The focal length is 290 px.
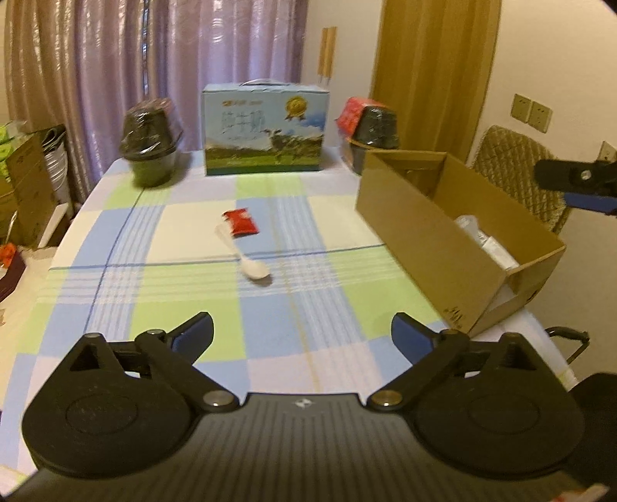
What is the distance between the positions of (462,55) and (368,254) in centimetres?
82.9

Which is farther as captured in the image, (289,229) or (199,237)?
(289,229)

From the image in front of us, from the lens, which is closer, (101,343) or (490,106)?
(101,343)

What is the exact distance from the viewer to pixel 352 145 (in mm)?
647

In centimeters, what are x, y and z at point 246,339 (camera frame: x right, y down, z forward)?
(-6.7, 11.0, 32.3)

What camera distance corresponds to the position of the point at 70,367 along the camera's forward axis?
0.199ft

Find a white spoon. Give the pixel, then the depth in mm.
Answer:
(256, 270), 403 mm

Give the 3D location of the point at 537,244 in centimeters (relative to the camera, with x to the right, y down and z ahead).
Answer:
(39.6, -0.3, 36.9)

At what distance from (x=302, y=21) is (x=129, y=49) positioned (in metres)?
0.90

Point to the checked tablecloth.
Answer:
[162, 247]

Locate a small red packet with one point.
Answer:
[241,222]

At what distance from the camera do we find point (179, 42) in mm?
1076

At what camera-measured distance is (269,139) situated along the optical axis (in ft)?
1.98

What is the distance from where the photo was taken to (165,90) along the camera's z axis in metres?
1.21

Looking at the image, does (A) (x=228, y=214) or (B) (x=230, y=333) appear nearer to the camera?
(B) (x=230, y=333)

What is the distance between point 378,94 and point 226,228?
0.61 meters

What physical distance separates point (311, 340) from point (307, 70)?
132.4cm

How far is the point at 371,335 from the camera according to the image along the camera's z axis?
34.1 centimetres

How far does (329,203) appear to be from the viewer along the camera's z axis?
57.9cm

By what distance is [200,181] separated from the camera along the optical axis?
1.986 feet

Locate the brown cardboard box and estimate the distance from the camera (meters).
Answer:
[424, 238], 0.380 meters
